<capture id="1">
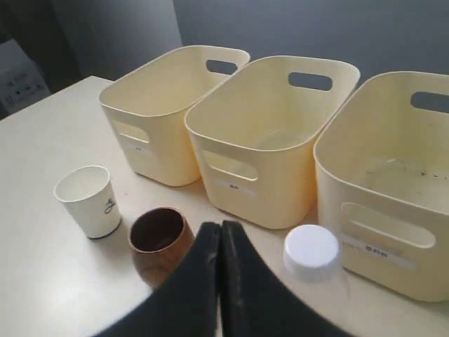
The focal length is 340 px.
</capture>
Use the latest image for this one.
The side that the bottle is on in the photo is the right.
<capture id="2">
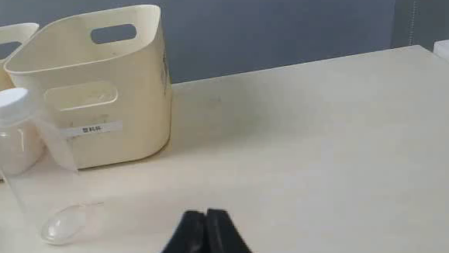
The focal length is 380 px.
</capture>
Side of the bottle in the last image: left.
